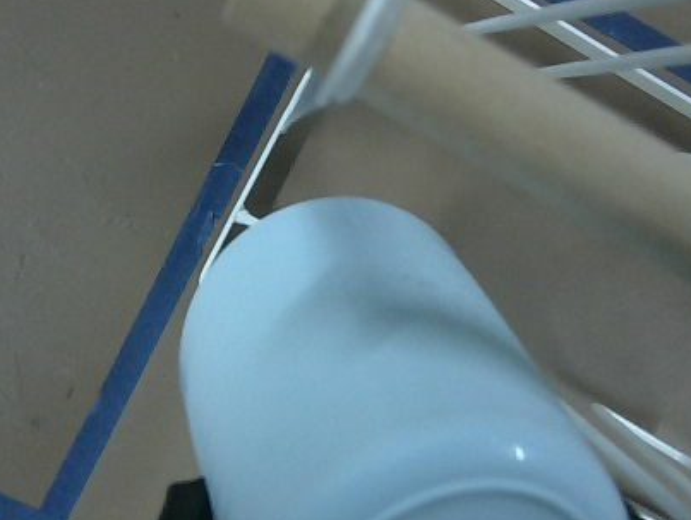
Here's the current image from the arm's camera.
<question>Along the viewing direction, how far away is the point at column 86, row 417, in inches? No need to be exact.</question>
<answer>It's roughly 10 in from the lens.</answer>
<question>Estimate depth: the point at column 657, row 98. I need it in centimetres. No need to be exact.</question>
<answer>It's roughly 27 cm from the lens.</answer>
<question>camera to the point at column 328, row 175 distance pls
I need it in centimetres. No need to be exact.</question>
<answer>Roughly 26 cm from the viewpoint.</answer>
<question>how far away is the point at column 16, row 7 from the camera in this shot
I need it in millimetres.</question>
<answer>Close to 248 mm.</answer>
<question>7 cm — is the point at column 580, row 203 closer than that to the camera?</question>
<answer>no</answer>
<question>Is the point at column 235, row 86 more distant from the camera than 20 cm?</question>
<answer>yes</answer>
